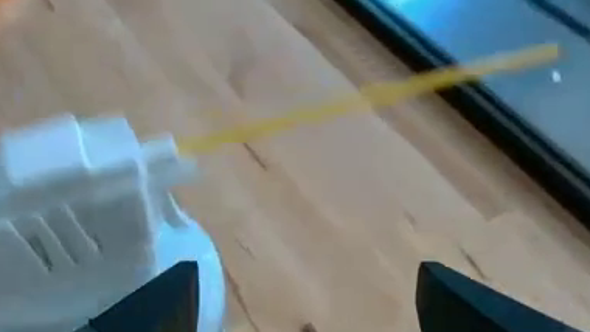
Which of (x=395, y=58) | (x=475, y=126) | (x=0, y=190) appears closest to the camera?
(x=0, y=190)

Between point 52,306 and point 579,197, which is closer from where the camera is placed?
point 52,306

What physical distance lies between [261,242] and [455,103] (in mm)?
198

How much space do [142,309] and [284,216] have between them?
25.8 centimetres

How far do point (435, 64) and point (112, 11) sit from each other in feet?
0.943

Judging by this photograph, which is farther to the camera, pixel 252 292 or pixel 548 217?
pixel 548 217

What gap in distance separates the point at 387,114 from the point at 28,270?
333 mm

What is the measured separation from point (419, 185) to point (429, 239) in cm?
4.4

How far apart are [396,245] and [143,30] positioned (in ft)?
0.944

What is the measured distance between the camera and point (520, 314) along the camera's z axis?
7.9 cm

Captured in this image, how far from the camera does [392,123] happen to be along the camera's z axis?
395 millimetres

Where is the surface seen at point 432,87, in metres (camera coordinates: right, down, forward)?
(0.112, -0.063, 0.421)

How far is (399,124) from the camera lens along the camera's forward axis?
395 millimetres

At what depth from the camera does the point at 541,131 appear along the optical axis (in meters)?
0.376

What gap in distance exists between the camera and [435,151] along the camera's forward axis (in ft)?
1.248

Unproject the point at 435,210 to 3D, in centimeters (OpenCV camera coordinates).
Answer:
(9.6, 3.1, 34.8)

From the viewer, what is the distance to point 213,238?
0.321 metres

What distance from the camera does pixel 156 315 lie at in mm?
77

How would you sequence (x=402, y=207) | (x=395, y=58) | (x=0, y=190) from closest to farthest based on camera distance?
(x=0, y=190) → (x=402, y=207) → (x=395, y=58)

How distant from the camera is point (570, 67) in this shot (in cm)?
174.0

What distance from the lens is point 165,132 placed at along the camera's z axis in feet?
1.224

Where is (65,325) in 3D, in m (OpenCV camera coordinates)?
(-0.053, 0.037, 0.112)

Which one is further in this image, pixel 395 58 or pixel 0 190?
pixel 395 58
